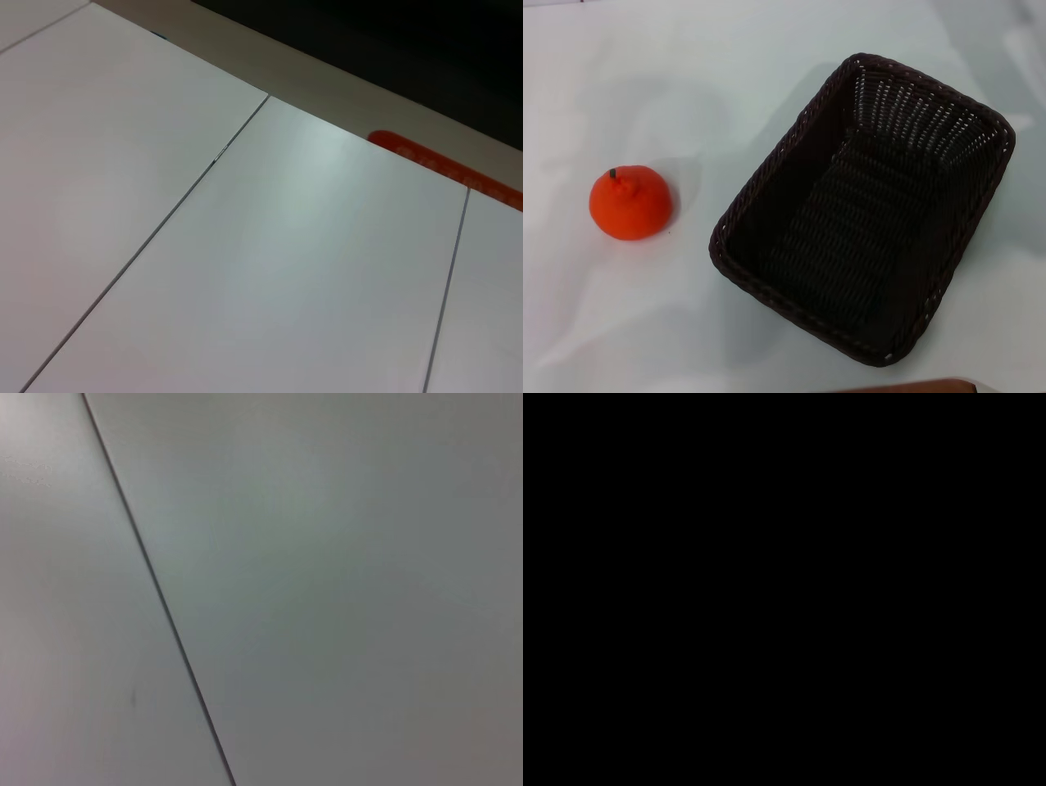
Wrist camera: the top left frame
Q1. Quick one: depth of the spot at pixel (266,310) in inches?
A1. The depth of the spot at pixel (266,310) is 25.1 inches.

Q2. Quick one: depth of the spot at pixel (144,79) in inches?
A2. The depth of the spot at pixel (144,79) is 34.0 inches.

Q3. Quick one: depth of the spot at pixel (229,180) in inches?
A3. The depth of the spot at pixel (229,180) is 30.0 inches.

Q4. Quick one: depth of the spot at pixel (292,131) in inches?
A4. The depth of the spot at pixel (292,131) is 34.4 inches.

